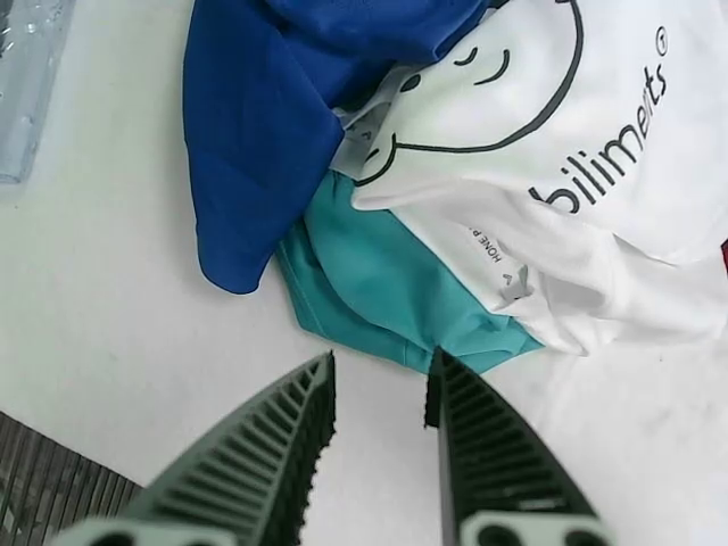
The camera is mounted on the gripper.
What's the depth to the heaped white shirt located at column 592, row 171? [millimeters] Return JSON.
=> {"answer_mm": 186}
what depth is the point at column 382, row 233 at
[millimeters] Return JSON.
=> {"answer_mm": 248}
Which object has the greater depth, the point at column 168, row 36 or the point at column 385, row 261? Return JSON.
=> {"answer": "point at column 168, row 36"}
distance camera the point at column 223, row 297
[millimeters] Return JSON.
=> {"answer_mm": 310}
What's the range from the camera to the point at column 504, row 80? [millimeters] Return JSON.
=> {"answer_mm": 193}
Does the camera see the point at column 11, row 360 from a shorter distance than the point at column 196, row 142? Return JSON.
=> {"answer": false}
